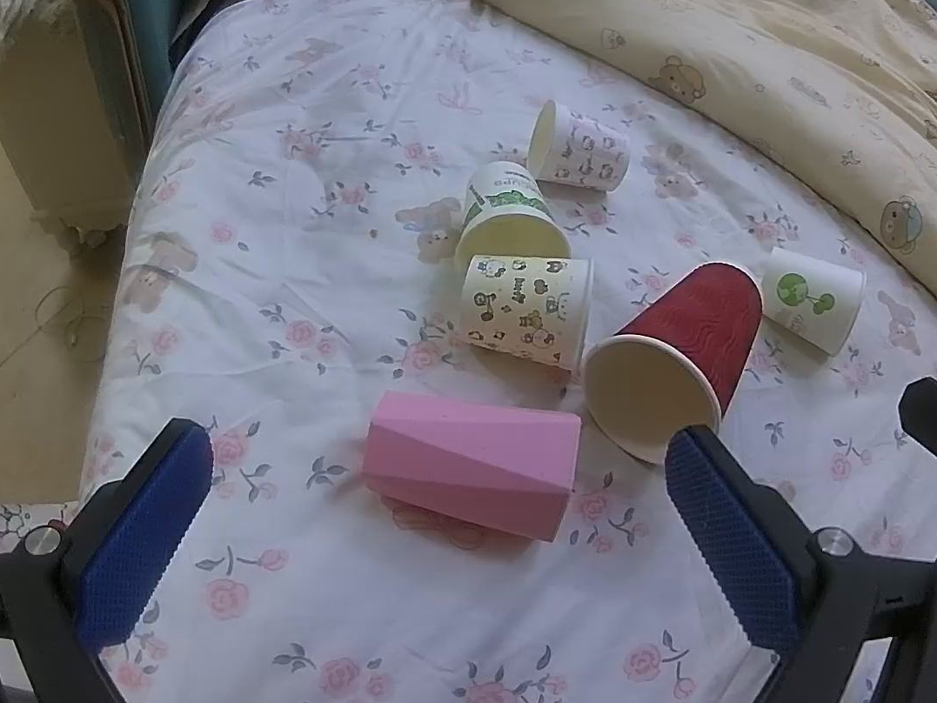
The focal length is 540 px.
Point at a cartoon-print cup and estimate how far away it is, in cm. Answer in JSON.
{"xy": [523, 305], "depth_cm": 28.9}
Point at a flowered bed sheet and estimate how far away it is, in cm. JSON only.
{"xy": [330, 647], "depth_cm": 19.8}
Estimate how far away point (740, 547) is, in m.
0.07
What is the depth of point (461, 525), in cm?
25.3
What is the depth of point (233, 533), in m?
0.23
